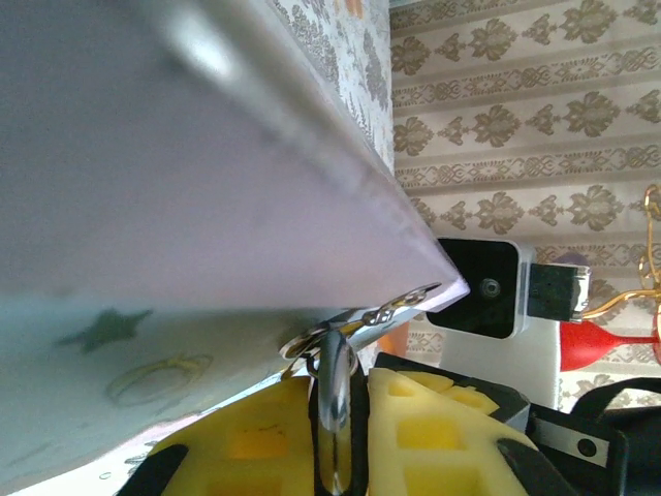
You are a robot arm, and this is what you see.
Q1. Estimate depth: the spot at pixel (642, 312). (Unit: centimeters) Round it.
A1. 57 centimeters.

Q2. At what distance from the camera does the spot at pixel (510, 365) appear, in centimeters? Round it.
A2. Roughly 17 centimeters from the viewpoint.

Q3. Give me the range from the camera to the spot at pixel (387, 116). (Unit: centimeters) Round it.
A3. 61 centimeters, roughly.

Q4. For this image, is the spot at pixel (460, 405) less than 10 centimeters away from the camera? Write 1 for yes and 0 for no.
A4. 1

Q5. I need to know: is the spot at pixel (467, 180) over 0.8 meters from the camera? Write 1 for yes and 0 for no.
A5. 0

